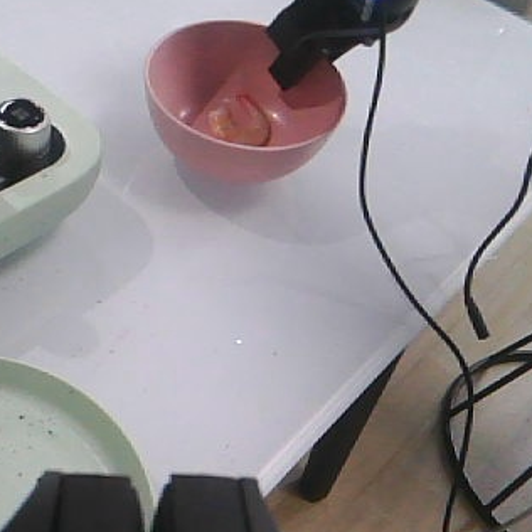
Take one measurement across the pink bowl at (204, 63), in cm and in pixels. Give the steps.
Actual size ≈ 12.5 cm
Edge pixels: (150, 54), (319, 149)
Size in pixels = √((319 − 150)² + (149 − 54)²) = 194 px
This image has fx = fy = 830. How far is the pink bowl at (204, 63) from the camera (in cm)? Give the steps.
Depth = focal length × actual size ÷ size in pixels = 830 × 12.5 ÷ 194 = 53.5 cm
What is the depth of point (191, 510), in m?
0.101
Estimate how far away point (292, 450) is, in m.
0.446
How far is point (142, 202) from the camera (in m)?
0.550
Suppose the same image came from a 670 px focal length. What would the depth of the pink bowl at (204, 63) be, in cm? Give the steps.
Depth = focal length × actual size ÷ size in pixels = 670 × 12.5 ÷ 194 = 43.2 cm
